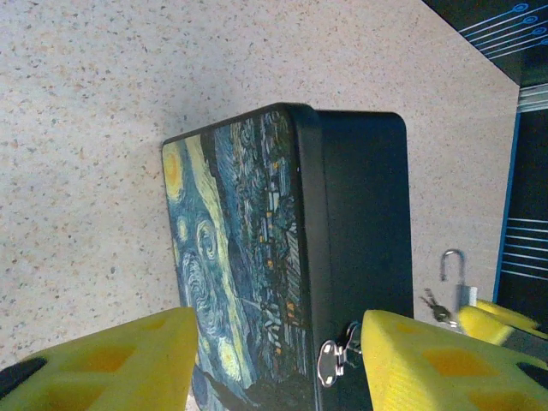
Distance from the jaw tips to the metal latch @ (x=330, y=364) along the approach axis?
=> 4.0 centimeters
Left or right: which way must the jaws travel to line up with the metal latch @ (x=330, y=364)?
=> right
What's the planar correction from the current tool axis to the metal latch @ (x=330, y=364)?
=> 2.5 centimeters to the right, 6.7 centimeters down
